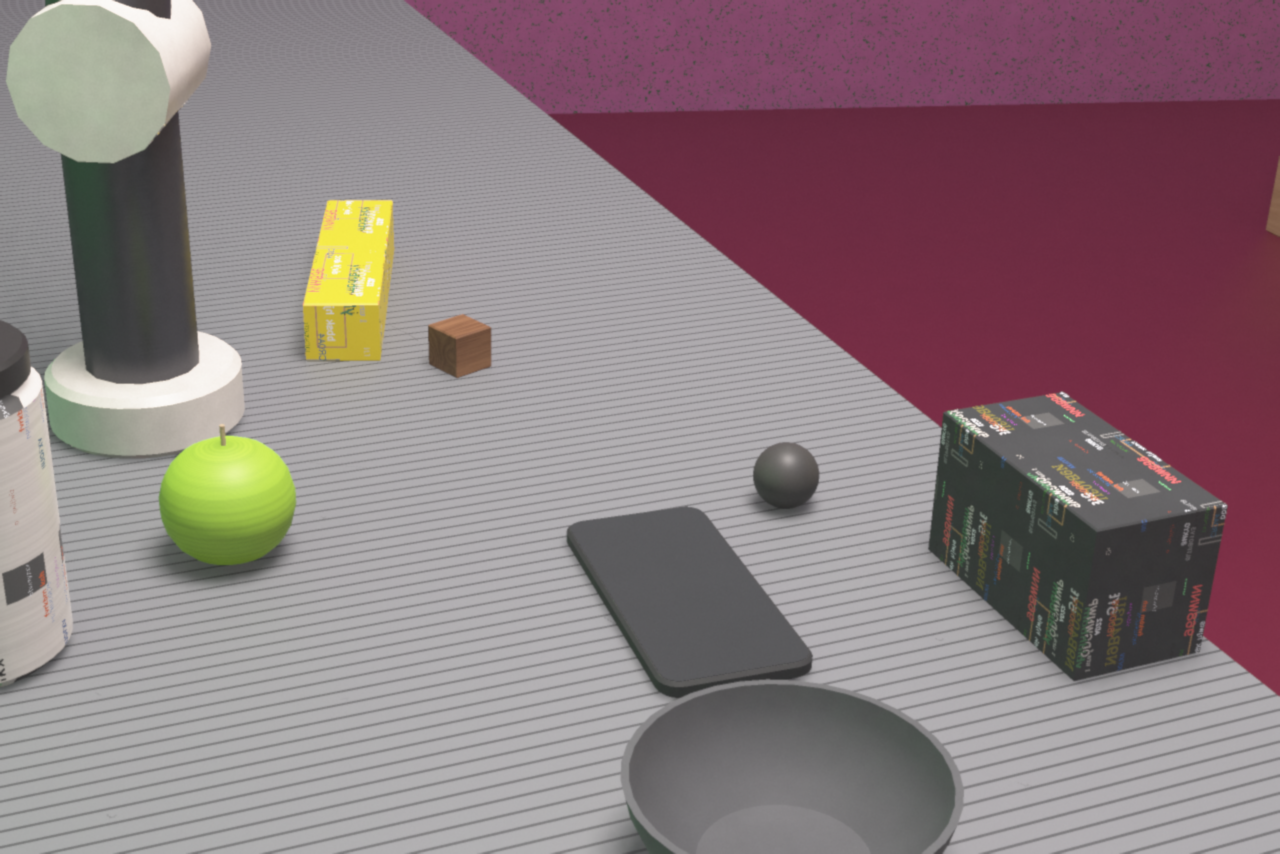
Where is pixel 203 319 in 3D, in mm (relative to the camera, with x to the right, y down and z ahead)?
(-272, -67, 1125)

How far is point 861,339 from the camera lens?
3.193m

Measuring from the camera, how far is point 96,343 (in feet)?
3.111

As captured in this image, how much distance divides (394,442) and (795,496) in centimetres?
22.5

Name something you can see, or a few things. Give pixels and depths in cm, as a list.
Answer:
- cube (459, 346): 104.7 cm
- box (1075, 534): 76.7 cm

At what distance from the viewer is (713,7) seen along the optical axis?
437.5 cm

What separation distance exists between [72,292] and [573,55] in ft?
10.884

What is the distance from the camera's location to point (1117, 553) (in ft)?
2.500

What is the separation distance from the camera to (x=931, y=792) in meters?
0.664

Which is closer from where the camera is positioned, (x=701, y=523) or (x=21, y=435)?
(x=21, y=435)

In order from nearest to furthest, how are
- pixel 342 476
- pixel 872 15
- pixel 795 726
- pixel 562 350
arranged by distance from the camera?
pixel 795 726 < pixel 342 476 < pixel 562 350 < pixel 872 15

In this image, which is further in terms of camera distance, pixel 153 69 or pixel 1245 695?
pixel 153 69

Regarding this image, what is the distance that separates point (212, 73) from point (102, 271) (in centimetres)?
76.9

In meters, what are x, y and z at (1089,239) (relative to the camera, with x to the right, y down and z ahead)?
(0.921, -0.384, 3.700)

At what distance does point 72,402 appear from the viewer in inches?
37.06

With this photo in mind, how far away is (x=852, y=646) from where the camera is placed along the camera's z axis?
0.806 metres

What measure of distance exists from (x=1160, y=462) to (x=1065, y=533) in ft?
0.228

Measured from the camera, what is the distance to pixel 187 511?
2.704 feet
